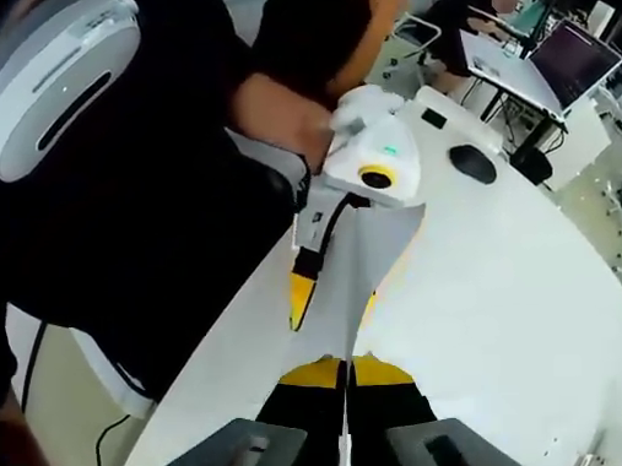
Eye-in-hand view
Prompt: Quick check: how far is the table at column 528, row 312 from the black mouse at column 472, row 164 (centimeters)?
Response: 27.9 centimeters.

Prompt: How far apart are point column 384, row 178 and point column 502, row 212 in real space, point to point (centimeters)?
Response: 34.9 centimeters.

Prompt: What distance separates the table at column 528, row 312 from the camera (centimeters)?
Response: 29.3 centimeters.

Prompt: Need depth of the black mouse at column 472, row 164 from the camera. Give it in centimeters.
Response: 38.8 centimeters.

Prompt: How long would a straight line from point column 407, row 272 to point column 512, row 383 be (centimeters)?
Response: 25.0 centimeters.

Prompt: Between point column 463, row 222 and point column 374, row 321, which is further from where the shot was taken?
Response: Point column 463, row 222.

